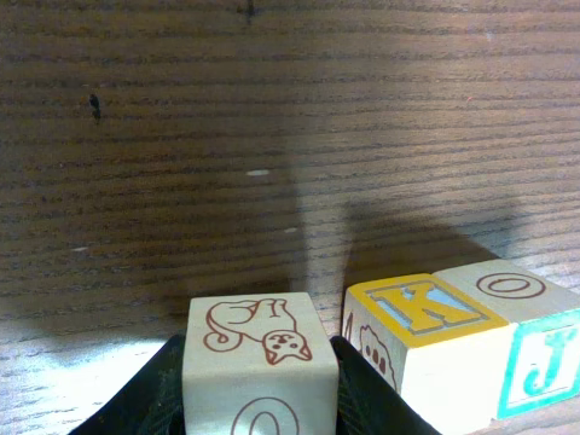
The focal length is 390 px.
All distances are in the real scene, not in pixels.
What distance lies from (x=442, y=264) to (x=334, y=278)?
36mm

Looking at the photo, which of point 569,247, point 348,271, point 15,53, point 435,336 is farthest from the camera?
point 569,247

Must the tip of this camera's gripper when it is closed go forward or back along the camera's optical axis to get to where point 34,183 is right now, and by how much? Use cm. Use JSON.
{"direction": "back", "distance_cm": 1.7}

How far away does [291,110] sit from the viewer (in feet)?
0.306

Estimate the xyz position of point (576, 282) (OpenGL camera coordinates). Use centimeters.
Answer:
(10.3, -2.3, -14.9)

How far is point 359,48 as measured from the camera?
95mm

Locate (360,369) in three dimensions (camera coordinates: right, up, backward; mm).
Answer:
(13, -29, -76)

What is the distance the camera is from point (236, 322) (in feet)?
0.293

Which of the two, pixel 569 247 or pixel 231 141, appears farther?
pixel 569 247

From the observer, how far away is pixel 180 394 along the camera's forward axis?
0.251 feet

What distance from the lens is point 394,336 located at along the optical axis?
0.304 feet

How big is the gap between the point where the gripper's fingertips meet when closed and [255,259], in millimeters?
24

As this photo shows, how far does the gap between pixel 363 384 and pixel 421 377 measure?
2.8cm

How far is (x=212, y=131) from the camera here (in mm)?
88

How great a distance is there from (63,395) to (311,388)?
0.212 ft

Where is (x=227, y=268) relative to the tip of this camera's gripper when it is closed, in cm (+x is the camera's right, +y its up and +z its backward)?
(-0.7, 2.1, -0.5)

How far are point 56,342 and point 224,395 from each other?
4.6 centimetres

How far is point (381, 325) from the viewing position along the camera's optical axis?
0.098 metres

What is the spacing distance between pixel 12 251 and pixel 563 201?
0.159 metres

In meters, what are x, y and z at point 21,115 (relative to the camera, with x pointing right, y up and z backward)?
(-0.054, 0.020, -0.074)

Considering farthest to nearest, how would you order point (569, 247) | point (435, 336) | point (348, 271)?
1. point (569, 247)
2. point (348, 271)
3. point (435, 336)

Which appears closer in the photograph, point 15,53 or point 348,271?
point 15,53

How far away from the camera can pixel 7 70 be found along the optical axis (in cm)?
7.1

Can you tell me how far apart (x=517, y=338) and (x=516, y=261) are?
44mm

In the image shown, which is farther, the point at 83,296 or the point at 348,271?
the point at 348,271

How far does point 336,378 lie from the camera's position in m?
0.077

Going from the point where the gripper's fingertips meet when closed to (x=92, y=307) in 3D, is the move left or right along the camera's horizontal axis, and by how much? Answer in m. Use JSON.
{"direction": "left", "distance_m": 0.039}
